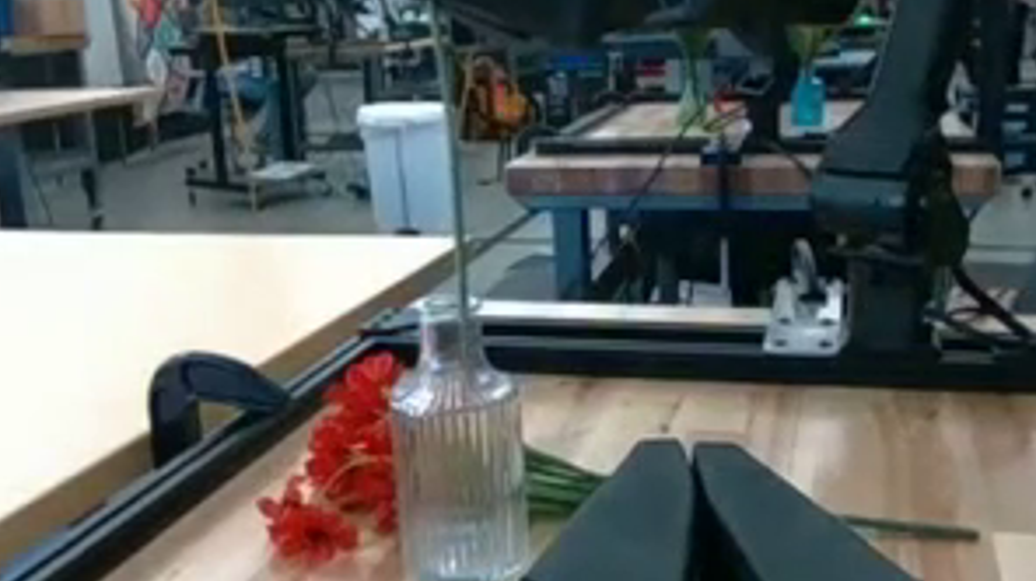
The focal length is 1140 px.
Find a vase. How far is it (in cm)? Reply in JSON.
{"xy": [460, 418], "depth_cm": 47.5}
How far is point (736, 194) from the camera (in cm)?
178.7
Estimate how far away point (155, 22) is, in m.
5.143
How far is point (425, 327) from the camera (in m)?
0.493
